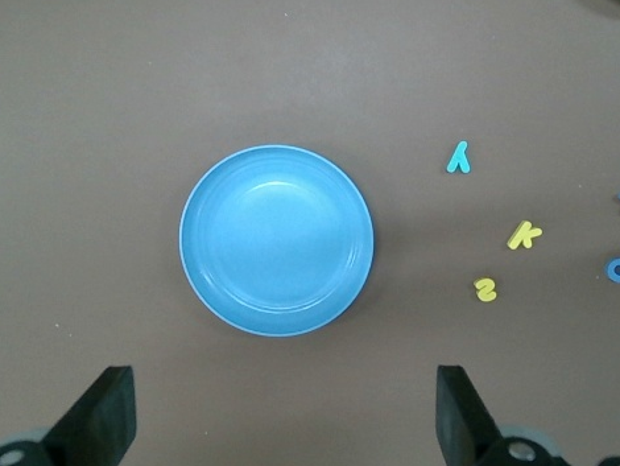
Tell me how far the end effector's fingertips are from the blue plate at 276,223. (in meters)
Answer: 0.374 metres
